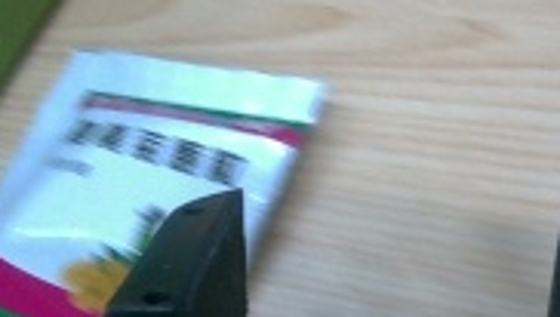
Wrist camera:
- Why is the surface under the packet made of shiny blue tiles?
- It isn't; it's a light wood-grain surface.
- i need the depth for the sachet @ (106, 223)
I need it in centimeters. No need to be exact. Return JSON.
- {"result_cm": 14}
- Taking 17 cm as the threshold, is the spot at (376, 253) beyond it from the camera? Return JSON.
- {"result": false}
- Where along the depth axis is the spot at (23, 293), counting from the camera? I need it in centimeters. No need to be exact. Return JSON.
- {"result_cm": 13}
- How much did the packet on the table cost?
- I can't tell the packet's price from this photo.
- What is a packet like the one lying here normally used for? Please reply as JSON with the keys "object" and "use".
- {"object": "packet", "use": "holding and protecting a product until it is opened"}
